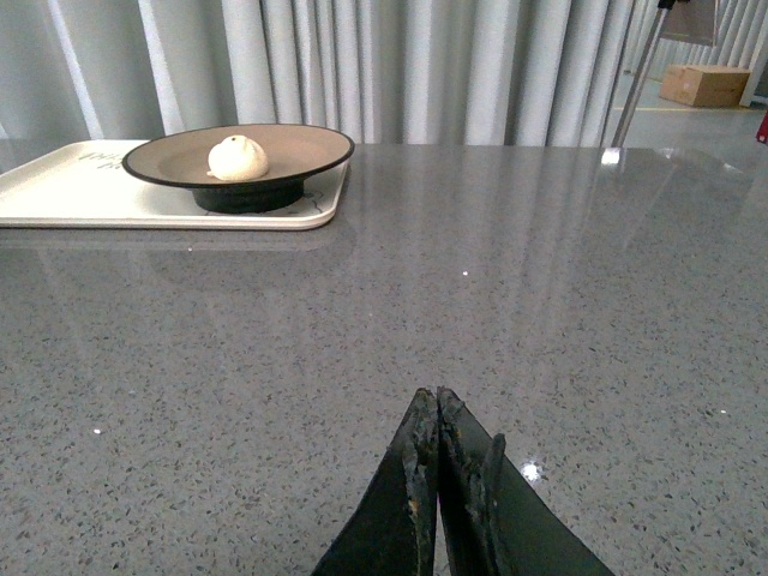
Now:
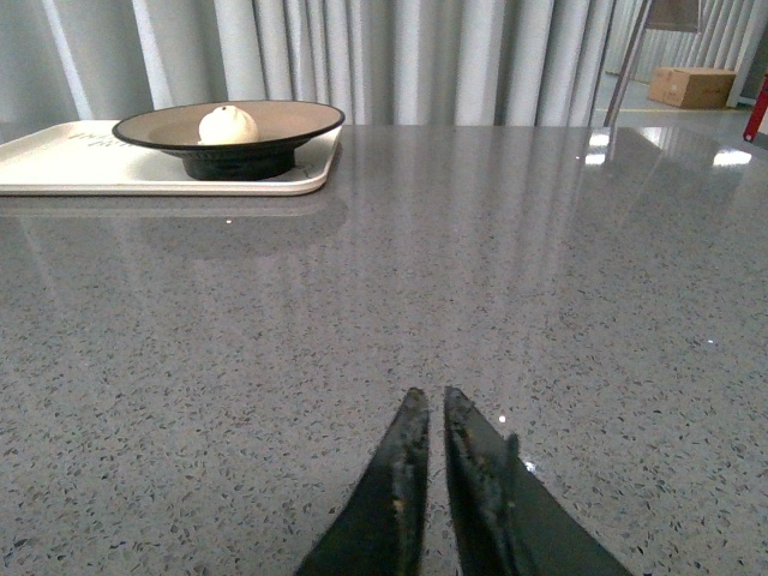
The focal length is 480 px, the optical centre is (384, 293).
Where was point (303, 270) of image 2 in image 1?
[312, 321]
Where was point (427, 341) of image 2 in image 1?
hidden
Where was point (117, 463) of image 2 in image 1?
[129, 550]
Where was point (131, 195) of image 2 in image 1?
[141, 227]
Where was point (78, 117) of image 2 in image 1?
[88, 133]
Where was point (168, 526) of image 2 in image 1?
out of view
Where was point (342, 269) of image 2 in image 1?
[351, 319]
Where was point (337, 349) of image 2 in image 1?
[347, 416]
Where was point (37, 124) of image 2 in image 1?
[48, 140]
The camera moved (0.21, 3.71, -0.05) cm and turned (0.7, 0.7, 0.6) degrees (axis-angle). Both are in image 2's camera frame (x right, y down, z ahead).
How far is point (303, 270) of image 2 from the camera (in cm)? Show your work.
In image 1: (312, 321)
Lens distortion: small
Without the rotation = (312, 321) rotated by (-0.7, -0.7, -0.6) degrees = (306, 328)
Parallax in y = 328 - 270 = 58 px
Pixels from centre = 328 - 293 = 35 px
Depth = (focal length * move down - pixels from centre * move ahead) / parallax = (480 * 3.71 - 35 * (-0.05)) / 58 = (1780.8 - (-1.75)) / 58 = 1782.55 / 58 = 30.7 cm
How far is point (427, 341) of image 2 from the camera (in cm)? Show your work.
In image 1: hidden, so can't triangulate
Estimated depth: about 24.8 cm
